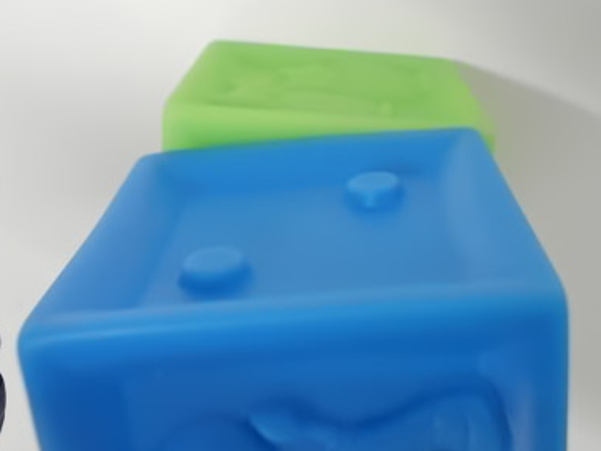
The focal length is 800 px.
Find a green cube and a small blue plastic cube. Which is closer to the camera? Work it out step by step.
Green cube: pixel (247, 94), depth: about 14.1 cm
Small blue plastic cube: pixel (299, 323), depth: about 8.0 cm
Compare the depths: 8.0 < 14.1
Answer: small blue plastic cube
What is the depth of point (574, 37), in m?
0.176
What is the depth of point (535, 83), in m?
0.179
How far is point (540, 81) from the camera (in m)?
0.178
